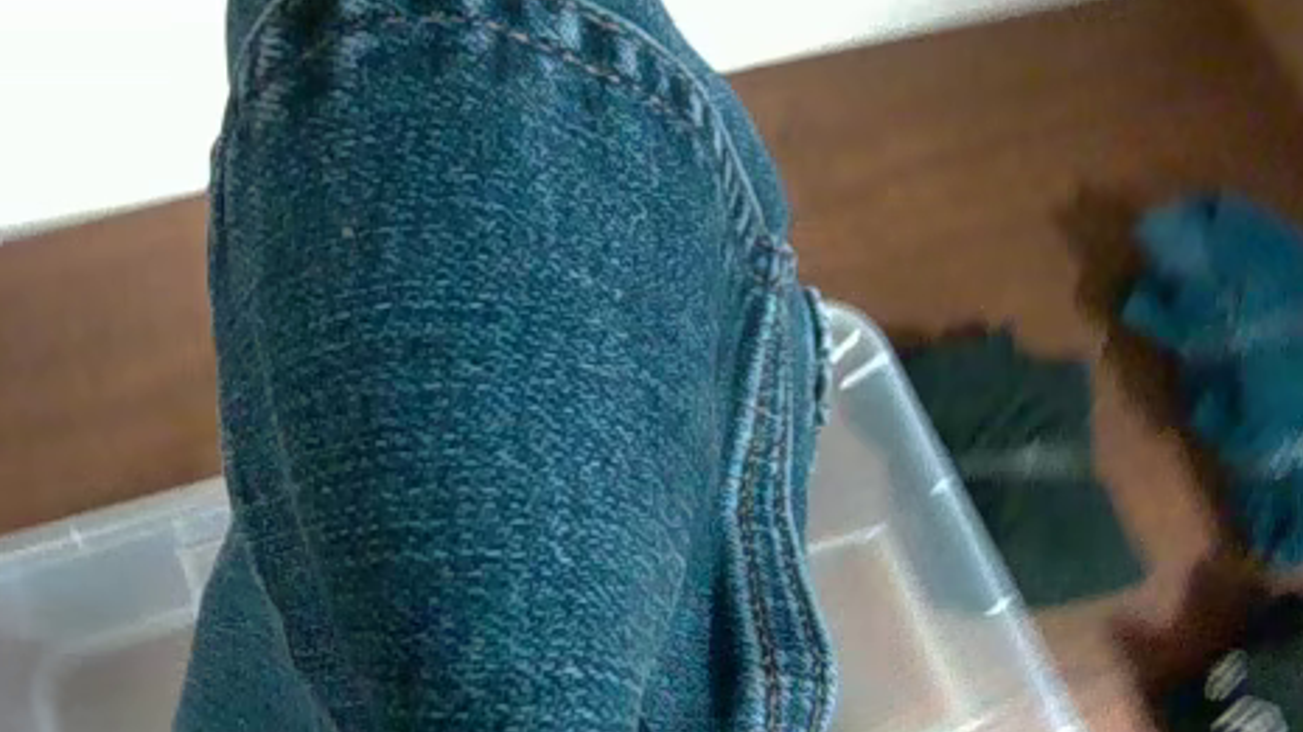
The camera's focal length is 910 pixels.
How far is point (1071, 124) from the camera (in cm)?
63.6
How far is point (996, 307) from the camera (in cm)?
57.1
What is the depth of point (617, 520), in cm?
7.9
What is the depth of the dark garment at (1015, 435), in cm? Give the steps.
Real size ~ 15.1 cm
Edge pixels: (985, 335), (1066, 597)
Apparent size = sqrt((1066 - 985)**2 + (597 - 335)**2) = 274 px
Distance from the camera = focal length * real size / apparent size = 910 * 15.1 / 274 = 50.1 cm
